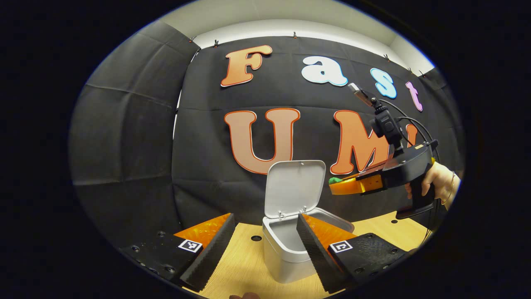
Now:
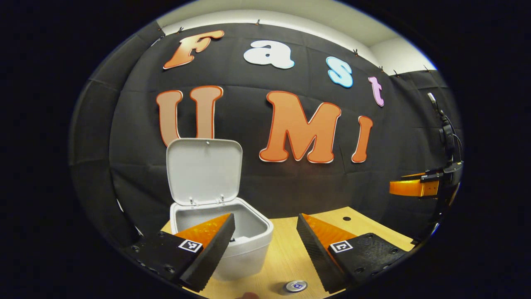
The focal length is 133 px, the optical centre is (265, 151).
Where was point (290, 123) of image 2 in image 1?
[355, 139]
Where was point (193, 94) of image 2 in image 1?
[269, 116]
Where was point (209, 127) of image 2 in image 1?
[288, 147]
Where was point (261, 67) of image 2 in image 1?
[321, 85]
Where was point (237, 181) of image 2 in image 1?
[318, 194]
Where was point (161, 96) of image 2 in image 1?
[231, 115]
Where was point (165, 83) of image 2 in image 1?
[229, 102]
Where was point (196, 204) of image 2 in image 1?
[284, 216]
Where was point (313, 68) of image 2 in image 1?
[363, 82]
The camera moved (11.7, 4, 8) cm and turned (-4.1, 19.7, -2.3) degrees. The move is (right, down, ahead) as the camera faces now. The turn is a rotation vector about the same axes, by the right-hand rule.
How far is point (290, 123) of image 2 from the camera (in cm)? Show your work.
Match in image 1: (355, 139)
Lens distortion: too large to triangulate
Depth by eye ≈ 52.5 cm
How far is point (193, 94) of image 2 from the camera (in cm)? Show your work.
Match in image 1: (269, 116)
Lens distortion: too large to triangulate
Depth by eye ≈ 41.3 cm
